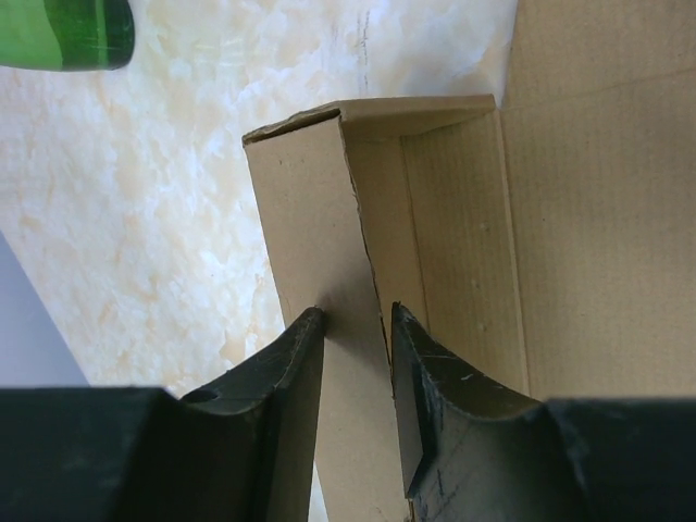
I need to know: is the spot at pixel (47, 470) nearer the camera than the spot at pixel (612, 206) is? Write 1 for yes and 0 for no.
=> 1
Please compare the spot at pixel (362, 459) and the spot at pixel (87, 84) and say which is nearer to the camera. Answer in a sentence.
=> The spot at pixel (362, 459) and the spot at pixel (87, 84) differ in depth, and the closer of them is the spot at pixel (362, 459).
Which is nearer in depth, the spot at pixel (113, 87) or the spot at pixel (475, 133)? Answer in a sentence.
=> In this photo, of the spot at pixel (113, 87) and the spot at pixel (475, 133), the one closer to the camera is the spot at pixel (475, 133).
